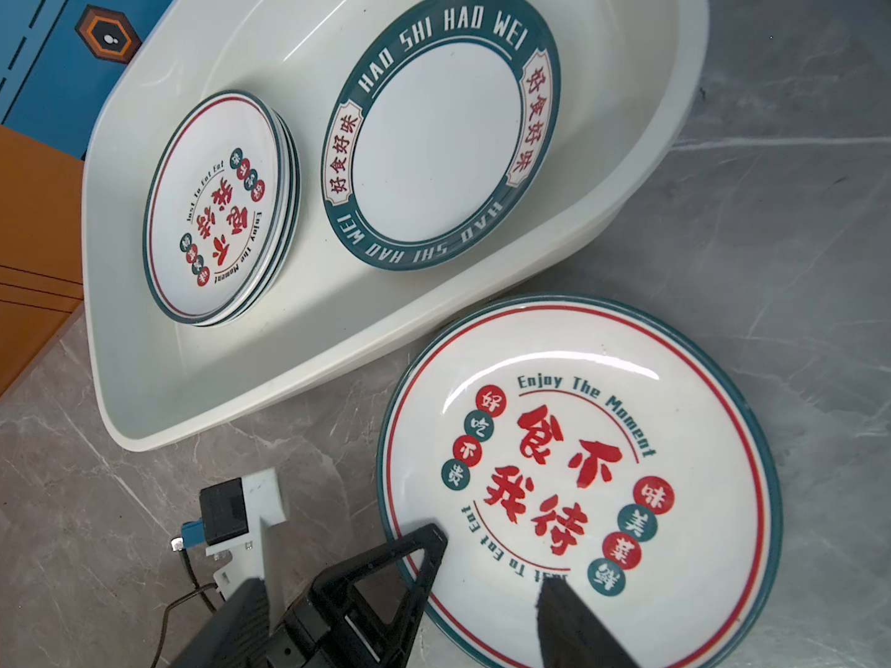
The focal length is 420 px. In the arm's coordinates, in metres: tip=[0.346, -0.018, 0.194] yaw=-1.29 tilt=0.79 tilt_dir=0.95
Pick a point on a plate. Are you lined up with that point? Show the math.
Plate: at (574, 443)
Spot straight below the gripper: (555, 487)
Offset right in the picture ≈ 0.011 m
Offset up in the picture ≈ 0.024 m
Picture right, in the arm's axes = (cos(yaw), sin(yaw)) = (cos(-1.29), sin(-1.29)) = (0.277, -0.961)
Picture up, in the arm's axes = (-sin(yaw), cos(yaw)) = (0.961, 0.277)
Move = offset right × picture right + offset up × picture up = 0.011 × (0.277, -0.961) + 0.024 × (0.961, 0.277) = (0.026, -0.004) m
Goal = tip + move = (0.346, -0.018) + (0.026, -0.004) = (0.372, -0.022) m
Length of the move = √(0.026² + (-0.004)²) = 0.026 m
Lined up (within 0.02 m)? 0.026 ≥ 0.02, so no
